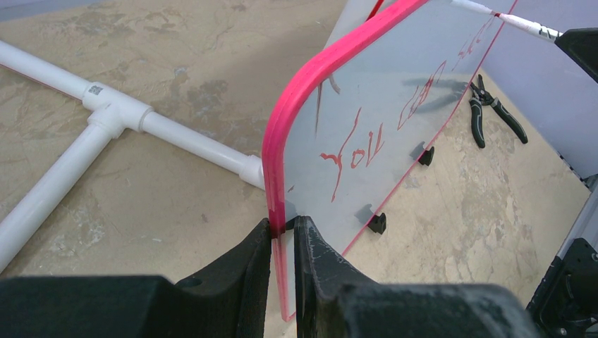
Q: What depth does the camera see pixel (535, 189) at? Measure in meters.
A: 0.544 meters or so.
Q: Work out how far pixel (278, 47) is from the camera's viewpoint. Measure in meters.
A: Looks like 0.478 meters.
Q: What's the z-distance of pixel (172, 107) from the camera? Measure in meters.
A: Close to 0.384 meters.
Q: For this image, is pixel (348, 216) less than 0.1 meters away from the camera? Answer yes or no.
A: No
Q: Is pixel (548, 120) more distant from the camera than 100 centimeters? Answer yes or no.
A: No
